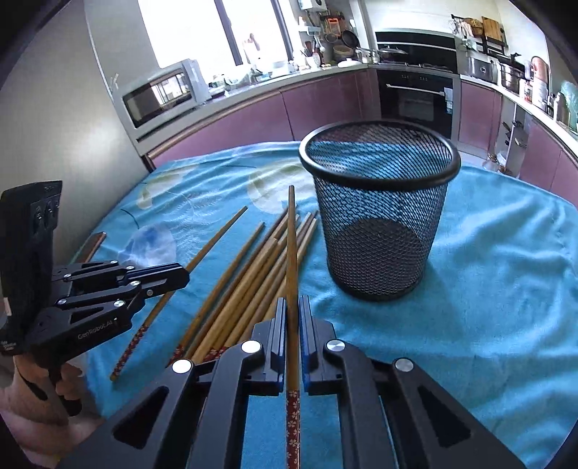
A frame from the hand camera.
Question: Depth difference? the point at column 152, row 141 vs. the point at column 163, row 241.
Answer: 308mm

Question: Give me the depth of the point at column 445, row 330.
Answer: 114mm

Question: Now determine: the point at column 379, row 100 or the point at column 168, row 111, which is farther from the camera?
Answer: the point at column 379, row 100

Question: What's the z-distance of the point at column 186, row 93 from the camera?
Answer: 691mm

